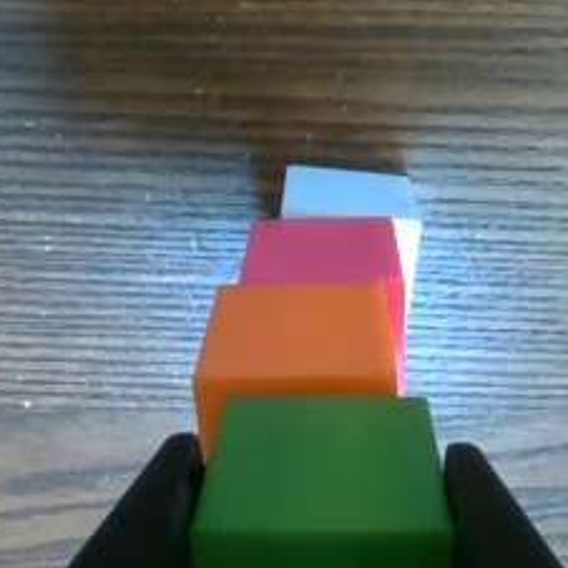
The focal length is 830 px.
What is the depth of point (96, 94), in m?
0.166
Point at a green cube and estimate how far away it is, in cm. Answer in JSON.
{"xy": [322, 536], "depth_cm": 7.7}
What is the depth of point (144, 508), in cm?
7.5
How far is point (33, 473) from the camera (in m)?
0.201
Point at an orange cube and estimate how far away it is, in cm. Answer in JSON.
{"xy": [295, 338], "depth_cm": 10.5}
